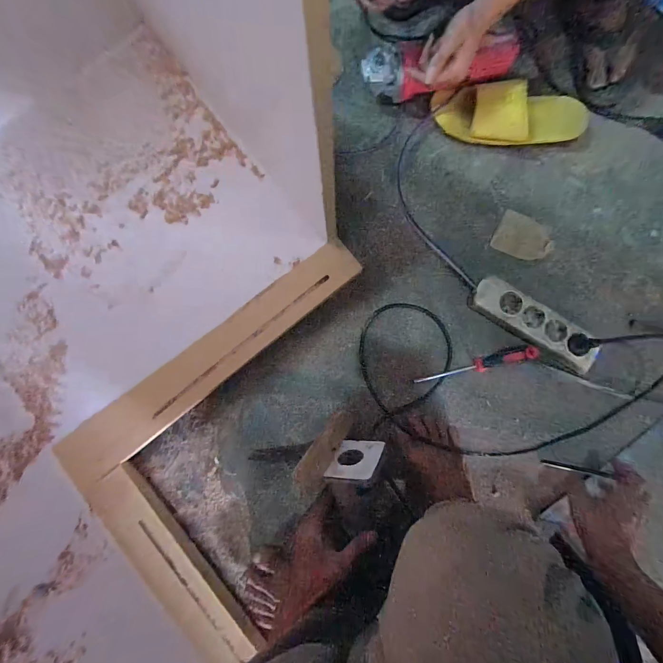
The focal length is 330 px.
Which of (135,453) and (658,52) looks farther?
(658,52)

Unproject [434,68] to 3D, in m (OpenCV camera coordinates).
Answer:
(0.152, -0.389, 0.486)

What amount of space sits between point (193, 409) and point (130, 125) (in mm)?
498

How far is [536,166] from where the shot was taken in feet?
1.98

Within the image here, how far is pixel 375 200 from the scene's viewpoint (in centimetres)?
58.1

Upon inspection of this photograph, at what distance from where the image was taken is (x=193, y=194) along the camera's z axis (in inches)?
21.57

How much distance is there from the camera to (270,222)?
1.903ft

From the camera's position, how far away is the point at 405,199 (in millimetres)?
586

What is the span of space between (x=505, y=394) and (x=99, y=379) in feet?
2.19

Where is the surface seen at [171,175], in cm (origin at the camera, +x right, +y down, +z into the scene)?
(-26.8, -26.2, 55.2)

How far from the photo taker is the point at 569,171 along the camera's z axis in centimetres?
60.2

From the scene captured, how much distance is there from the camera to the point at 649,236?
590mm

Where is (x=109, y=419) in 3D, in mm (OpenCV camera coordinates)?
(-345, 137, 512)

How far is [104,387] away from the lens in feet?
1.74

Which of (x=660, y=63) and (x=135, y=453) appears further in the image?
(x=660, y=63)

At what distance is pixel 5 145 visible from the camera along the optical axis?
0.55 meters

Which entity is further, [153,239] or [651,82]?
[651,82]

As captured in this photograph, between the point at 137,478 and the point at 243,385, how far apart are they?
0.715ft

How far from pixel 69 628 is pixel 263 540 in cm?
31.3

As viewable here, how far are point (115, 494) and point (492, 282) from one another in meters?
0.68

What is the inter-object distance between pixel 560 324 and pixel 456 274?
0.18m
